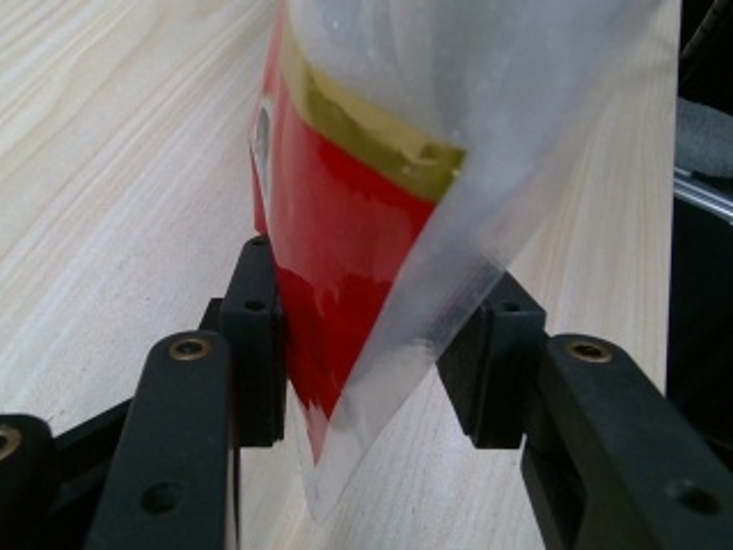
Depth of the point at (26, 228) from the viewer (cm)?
Roughly 16.3 cm from the viewpoint.
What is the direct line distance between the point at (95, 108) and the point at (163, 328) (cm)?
Looks like 10.6 cm.
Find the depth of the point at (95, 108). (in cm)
It's about 19.6 cm away.
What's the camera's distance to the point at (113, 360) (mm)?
Its depth is about 147 mm.
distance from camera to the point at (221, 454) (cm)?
Close to 5.5 cm.
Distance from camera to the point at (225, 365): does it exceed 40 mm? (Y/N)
Y
